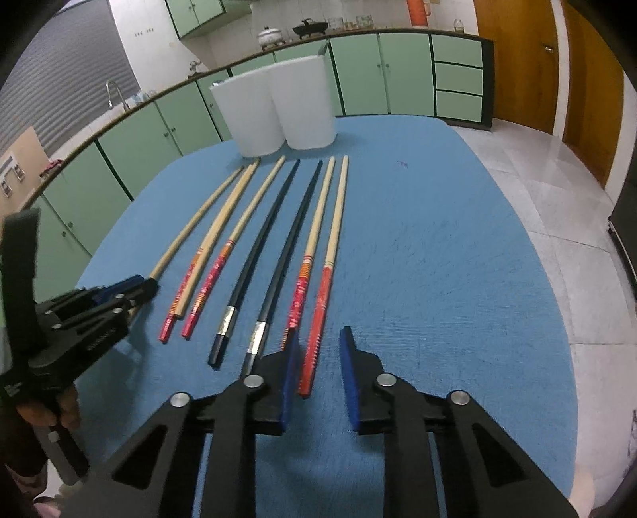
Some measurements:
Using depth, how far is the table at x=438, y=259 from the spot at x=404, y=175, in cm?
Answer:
10.9
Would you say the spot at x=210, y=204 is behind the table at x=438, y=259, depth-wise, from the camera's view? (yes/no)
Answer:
yes
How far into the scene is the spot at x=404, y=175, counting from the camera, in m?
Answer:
0.214
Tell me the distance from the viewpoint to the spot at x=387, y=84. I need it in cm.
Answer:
136.8
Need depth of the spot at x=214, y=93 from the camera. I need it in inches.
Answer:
9.0
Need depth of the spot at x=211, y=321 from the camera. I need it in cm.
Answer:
15.3
